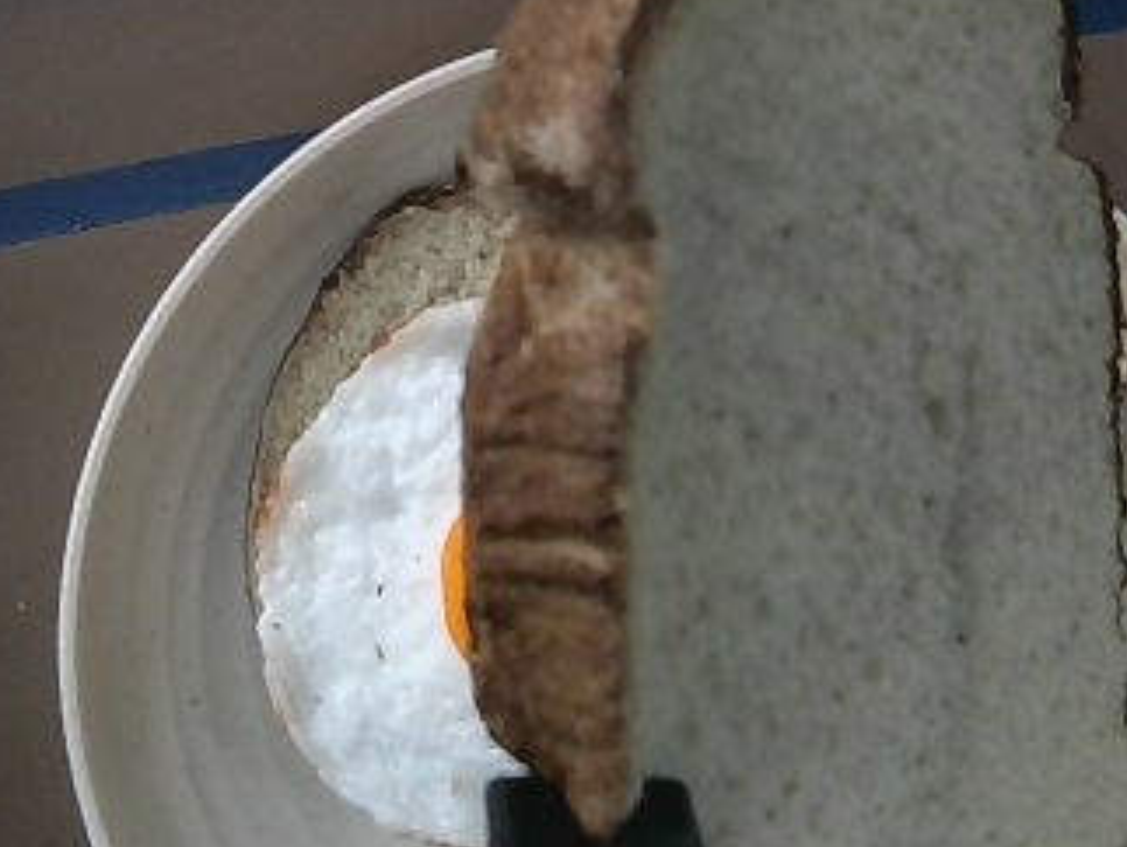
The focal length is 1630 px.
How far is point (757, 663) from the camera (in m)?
0.152
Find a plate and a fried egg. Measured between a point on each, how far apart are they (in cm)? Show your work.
Plate: pixel (127, 642), depth: about 26.4 cm
Fried egg: pixel (372, 607), depth: about 26.1 cm
Offset across the image: about 4.0 cm
Depth offset = 26.4 - 26.1 = 0.3 cm
Total distance = sqrt(offset across the image^2 + depth offset^2) = sqrt(4.0^2 + 0.3^2) = 4.0 cm
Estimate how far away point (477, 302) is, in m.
0.265
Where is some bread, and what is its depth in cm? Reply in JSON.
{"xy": [848, 537], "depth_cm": 15.8}
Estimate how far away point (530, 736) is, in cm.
14.6
